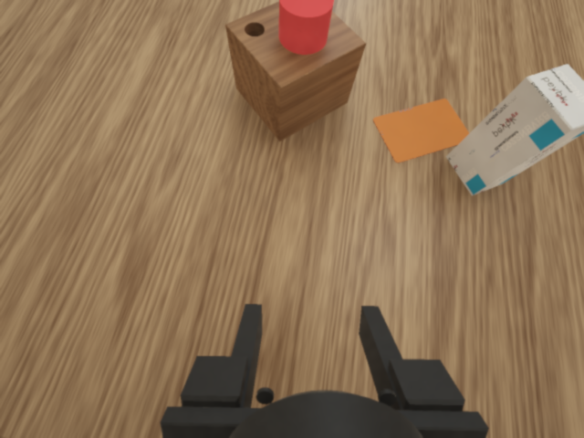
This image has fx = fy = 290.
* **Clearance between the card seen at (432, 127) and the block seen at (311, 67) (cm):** 3.1
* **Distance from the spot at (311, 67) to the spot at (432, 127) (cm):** 14.4
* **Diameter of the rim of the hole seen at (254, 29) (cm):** 1.6
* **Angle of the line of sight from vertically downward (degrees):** 20
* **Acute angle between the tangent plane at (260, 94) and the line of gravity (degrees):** 0
